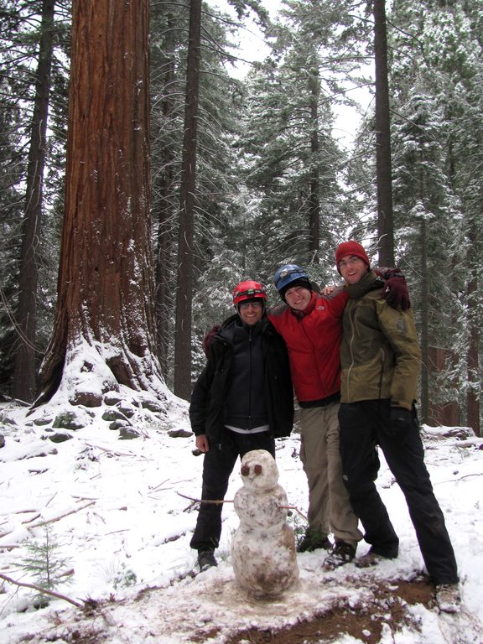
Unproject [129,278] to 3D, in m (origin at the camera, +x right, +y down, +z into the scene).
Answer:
(-1.71, -0.66, 7.35)

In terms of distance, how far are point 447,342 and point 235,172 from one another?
1168 cm

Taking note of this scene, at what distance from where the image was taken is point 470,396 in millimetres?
19891

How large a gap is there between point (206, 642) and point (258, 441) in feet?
4.87

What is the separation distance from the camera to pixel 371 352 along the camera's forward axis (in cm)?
328

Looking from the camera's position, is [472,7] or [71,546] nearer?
[71,546]

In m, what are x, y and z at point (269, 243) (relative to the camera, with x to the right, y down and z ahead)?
(1.05, -2.94, 18.03)

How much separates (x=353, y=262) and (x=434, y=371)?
21.2 metres

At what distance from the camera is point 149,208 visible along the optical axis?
25.8 ft

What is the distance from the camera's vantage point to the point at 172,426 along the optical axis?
23.1 ft

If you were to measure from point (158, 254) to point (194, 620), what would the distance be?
46.9 feet

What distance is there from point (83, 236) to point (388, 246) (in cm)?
600

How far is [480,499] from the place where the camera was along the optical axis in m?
4.50

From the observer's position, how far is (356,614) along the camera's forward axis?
2.66 meters

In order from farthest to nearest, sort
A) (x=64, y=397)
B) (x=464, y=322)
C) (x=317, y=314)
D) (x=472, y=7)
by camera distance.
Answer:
(x=464, y=322)
(x=472, y=7)
(x=64, y=397)
(x=317, y=314)

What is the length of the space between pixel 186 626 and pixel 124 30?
8145 mm

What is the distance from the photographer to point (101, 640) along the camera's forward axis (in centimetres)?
241

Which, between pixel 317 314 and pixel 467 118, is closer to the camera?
pixel 317 314

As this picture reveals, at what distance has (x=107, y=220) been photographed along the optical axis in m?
7.23

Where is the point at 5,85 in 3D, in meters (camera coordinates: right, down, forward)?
(-7.07, -7.07, 14.38)

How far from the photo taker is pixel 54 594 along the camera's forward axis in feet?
9.15

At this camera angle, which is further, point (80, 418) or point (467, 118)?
point (467, 118)

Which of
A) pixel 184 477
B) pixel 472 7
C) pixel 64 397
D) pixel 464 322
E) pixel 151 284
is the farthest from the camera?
pixel 464 322
